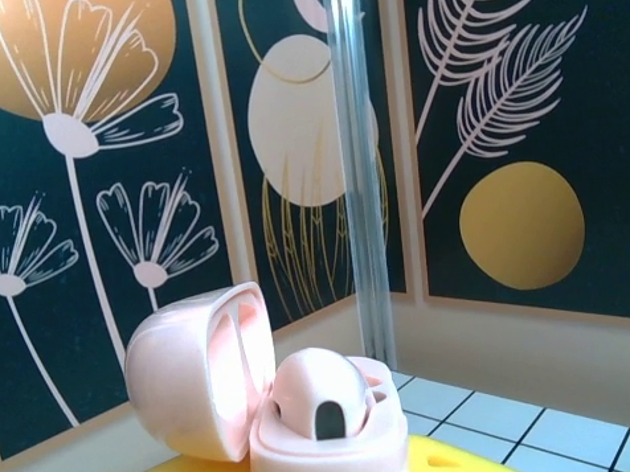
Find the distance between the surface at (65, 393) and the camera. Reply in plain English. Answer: Around 54.1 cm.
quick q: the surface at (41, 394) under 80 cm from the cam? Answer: yes
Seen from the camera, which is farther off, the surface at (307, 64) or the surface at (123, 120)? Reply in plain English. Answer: The surface at (307, 64).
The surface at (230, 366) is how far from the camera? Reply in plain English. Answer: Estimated at 7.8 cm.
